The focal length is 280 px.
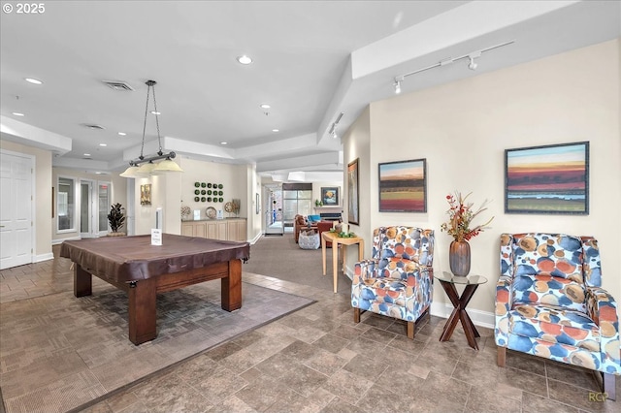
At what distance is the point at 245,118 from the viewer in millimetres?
5371

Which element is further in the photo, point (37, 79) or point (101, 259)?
point (37, 79)

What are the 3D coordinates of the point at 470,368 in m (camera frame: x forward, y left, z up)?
(2.27, -1.30, -1.32)

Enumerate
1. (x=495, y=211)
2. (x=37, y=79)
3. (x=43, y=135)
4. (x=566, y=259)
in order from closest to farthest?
(x=566, y=259)
(x=495, y=211)
(x=37, y=79)
(x=43, y=135)

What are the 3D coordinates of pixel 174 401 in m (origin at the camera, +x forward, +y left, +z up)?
(1.89, 0.92, -1.32)

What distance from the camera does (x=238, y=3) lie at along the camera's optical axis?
7.52 feet

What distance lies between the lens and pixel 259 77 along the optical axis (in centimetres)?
362

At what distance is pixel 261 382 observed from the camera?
2.10 m

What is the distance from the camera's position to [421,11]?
7.95ft

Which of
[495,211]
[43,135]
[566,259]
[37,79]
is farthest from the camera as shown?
[43,135]

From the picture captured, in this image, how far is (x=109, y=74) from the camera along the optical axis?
3475mm

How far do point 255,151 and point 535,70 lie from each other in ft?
20.4

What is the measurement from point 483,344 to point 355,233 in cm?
251

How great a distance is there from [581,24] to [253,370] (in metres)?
3.84

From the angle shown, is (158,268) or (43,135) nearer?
(158,268)

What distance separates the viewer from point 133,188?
10.5 m

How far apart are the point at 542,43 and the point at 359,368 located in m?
3.25

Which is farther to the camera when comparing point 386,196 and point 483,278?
point 386,196

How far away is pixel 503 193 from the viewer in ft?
9.73

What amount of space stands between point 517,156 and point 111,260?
13.6ft

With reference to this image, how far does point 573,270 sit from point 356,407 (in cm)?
222

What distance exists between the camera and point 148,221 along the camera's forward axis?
7.82 metres

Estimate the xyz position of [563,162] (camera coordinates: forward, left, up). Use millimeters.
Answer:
(2637, -2390, 417)
